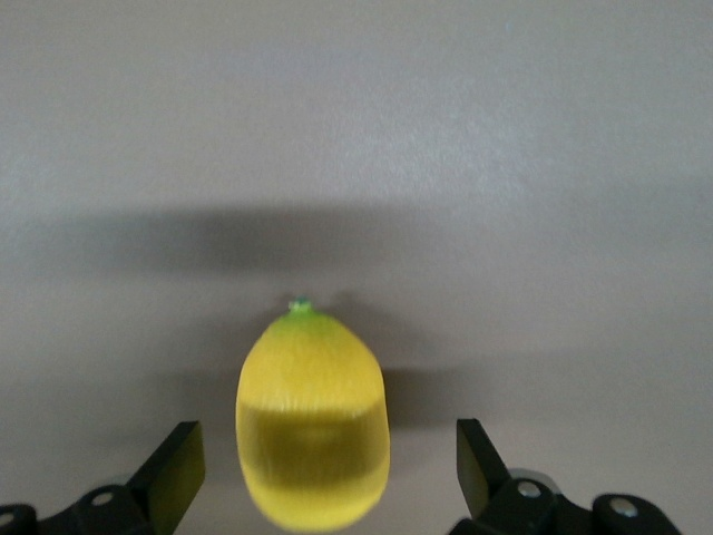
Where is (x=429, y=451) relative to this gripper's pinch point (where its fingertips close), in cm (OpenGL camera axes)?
(4.4, -2.7, -4.0)

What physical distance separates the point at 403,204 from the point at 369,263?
29mm

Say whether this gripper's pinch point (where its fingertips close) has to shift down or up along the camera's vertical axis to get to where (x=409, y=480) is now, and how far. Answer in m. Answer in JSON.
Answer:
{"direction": "down", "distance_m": 0.042}

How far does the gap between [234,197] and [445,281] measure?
98 millimetres

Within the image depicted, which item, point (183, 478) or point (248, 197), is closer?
point (183, 478)

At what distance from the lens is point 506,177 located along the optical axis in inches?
7.19

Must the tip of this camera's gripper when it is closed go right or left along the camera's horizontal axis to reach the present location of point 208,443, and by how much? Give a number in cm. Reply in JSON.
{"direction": "left", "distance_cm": 6.1}

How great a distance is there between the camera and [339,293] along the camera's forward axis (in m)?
0.192

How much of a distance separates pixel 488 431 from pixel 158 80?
21.3 centimetres

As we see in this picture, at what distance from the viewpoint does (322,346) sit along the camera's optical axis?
16.2 centimetres

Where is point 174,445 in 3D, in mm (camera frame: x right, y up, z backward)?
(-56, -53, -130)

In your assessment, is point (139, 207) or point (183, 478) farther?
point (139, 207)

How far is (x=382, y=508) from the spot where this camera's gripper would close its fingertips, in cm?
7.6

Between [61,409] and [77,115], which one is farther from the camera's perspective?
[61,409]

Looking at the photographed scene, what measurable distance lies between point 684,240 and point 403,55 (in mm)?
145

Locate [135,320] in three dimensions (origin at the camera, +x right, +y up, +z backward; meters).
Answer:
(-0.101, -0.023, -0.194)

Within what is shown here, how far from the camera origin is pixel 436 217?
0.186 meters

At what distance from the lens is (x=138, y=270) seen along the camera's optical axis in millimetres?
190

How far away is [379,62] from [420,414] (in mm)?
155

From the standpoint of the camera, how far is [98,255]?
189 mm

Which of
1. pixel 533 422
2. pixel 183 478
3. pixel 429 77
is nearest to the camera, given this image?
pixel 183 478

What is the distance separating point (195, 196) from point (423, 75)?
0.108 m

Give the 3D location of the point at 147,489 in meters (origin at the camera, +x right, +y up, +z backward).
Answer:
(-0.056, -0.058, -0.113)

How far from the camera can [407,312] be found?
0.193m

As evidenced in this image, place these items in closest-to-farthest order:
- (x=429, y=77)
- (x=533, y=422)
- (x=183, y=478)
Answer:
(x=183, y=478), (x=429, y=77), (x=533, y=422)

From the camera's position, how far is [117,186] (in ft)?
0.603

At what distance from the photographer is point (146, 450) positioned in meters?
0.205
